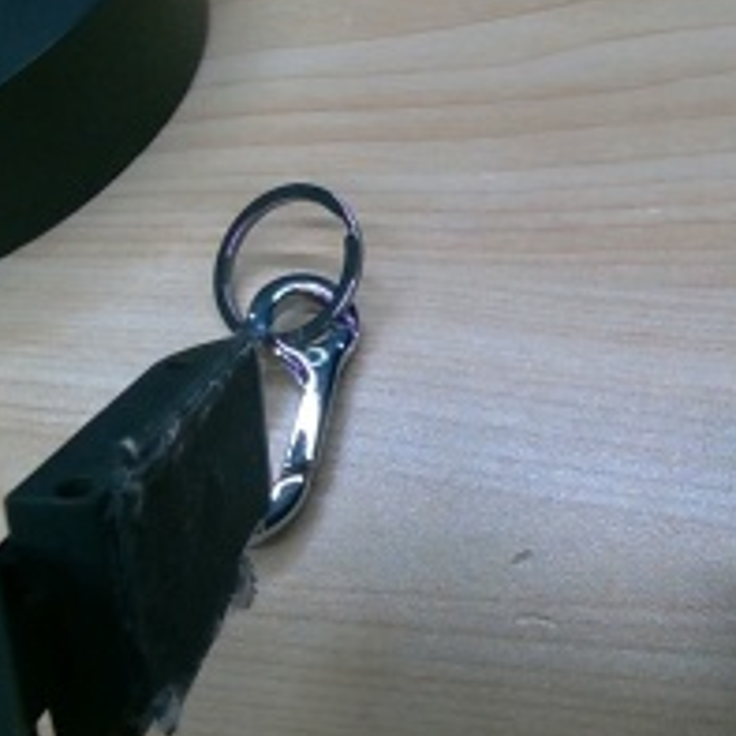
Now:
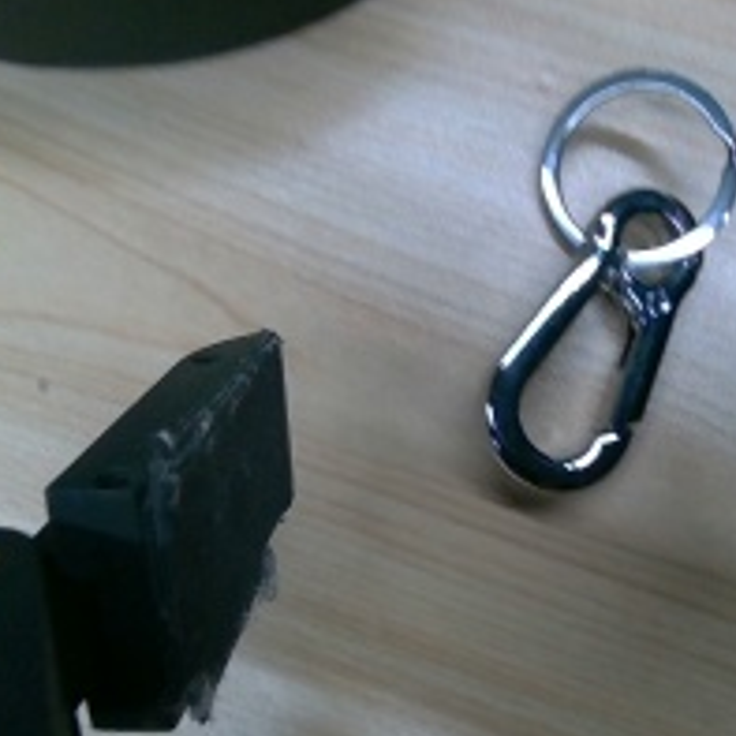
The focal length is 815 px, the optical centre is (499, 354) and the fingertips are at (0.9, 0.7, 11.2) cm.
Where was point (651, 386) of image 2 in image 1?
[327, 433]
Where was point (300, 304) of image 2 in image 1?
[12, 452]
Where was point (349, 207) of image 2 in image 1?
[57, 365]
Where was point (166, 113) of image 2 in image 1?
out of view
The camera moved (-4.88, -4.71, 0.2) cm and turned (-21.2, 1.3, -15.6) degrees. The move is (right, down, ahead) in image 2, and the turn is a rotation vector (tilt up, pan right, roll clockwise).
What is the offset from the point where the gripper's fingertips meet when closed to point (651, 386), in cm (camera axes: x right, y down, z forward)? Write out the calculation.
In image 1: (327, 433)
Lens distortion: small
Corrected for the turn = (327, 433) rotated by (21.2, -1.3, 15.6) degrees = (326, 73)
Parallax in x = 326 - 651 = -325 px
Pixels from centre = 326 - 499 = -173 px
Depth = (focal length * move right - pixels from centre * move ahead) / parallax = (815 * (-4.88) - (-173) * 0.2) / (-325) = (-3977.2 - (-34.6)) / (-325) = -3942.6 / (-325) = 12.1 cm
Right of the camera = (x - centre x) * depth / focal length = (651 - 499) * 12.1 / 815 = 2.3 cm
Down from the camera = (y - centre y) * depth / focal length = (386 - 354) * 12.1 / 815 = 0.5 cm
From the fingertips = (right, down, depth) - fingertips = (2.3, 0.5, 12.1) - (0.9, 0.7, 11.2) = (1.4, -0.2, 0.9) cm
Between the fingers? maybe
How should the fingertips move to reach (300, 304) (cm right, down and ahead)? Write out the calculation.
In image 1: (12, 452)
Lens distortion: small
Corrected for the turn = (12, 452) rotated by (21.2, -1.3, 15.6) degrees = (-8, -2)
Parallax in x = -8 - 300 = -308 px
Pixels from centre = -8 - 499 = -507 px
Depth = (focal length * move right - pixels from centre * move ahead) / parallax = (815 * (-4.88) - (-507) * 0.2) / (-308) = (-3977.2 - (-101.4)) / (-308) = -3875.8 / (-308) = 12.6 cm
Right of the camera = (x - centre x) * depth / focal length = (300 - 499) * 12.6 / 815 = -3.1 cm
Down from the camera = (y - centre y) * depth / focal length = (304 - 354) * 12.6 / 815 = -0.8 cm
From the fingertips = (right, down, depth) - fingertips = (-3.1, -0.8, 12.6) - (0.9, 0.7, 11.2) = (-4.0, -1.5, 1.4) cm
Between the fingers? no
